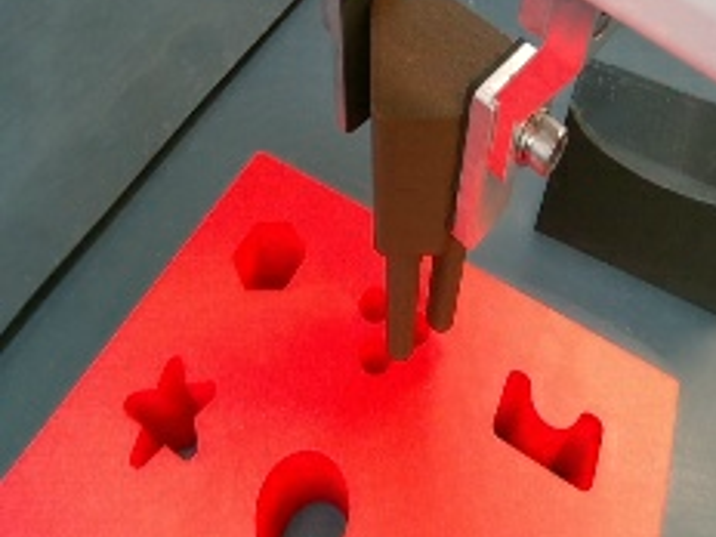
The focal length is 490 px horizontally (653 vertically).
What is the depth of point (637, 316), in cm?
28.2
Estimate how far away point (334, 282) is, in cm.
23.0
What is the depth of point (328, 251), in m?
0.238
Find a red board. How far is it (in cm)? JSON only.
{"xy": [464, 479], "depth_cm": 18.7}
